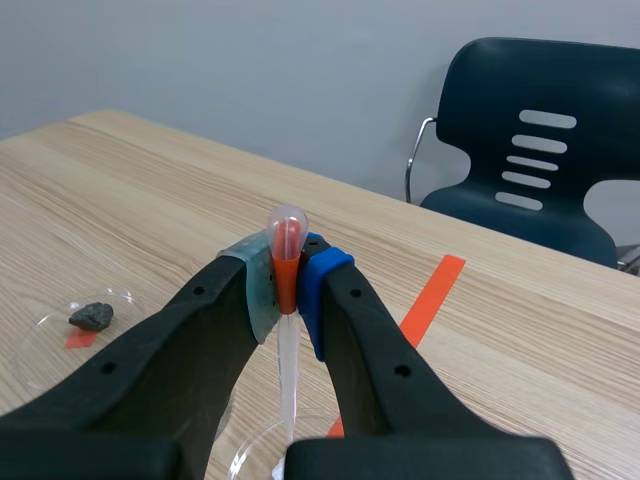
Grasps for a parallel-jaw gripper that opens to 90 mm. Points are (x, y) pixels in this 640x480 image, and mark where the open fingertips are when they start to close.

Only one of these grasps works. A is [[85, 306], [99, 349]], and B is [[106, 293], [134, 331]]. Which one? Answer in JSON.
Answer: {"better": "A", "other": "slips"}

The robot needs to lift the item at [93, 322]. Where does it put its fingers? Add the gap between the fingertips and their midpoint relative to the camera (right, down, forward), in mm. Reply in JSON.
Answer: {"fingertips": [[59, 332], [125, 318]], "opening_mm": 49, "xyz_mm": [-184, 69, 306]}

